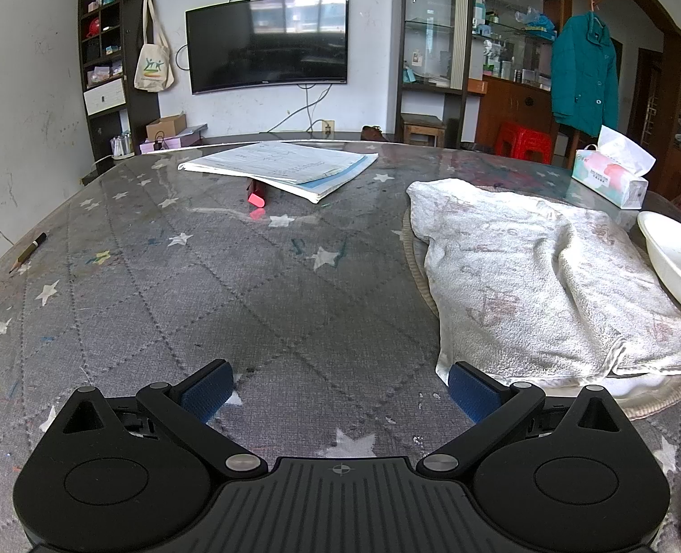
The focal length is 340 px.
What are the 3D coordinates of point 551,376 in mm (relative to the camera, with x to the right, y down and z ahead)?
(119, 56, 156)

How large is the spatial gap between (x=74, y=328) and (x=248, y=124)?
2.339m

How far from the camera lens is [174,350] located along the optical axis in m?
0.173

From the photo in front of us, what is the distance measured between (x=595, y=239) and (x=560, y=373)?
0.235 metres

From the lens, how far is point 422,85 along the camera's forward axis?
5.519 ft

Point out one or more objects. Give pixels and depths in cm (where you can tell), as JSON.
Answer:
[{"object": "pencil", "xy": [28, 253]}, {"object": "white bowl", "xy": [671, 260]}, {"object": "rumpled white towel", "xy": [532, 278], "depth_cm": 23.6}, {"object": "pink marker", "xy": [257, 195], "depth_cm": 31.5}, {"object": "tissue box", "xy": [613, 175], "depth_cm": 38.1}]

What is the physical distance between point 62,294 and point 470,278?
328 millimetres

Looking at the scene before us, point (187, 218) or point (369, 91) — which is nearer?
point (187, 218)

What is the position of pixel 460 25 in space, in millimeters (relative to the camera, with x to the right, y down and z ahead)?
(677, -1432, 1424)

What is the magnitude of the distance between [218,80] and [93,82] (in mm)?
935

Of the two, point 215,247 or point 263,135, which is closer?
point 215,247

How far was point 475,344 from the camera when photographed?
17.8 cm

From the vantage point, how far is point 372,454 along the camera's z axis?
0.424 ft

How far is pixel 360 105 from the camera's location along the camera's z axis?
6.917 ft

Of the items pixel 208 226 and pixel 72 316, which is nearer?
pixel 72 316

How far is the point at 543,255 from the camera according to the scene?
0.259 meters

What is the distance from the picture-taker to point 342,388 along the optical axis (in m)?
0.158

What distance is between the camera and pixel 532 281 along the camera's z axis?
0.232 m
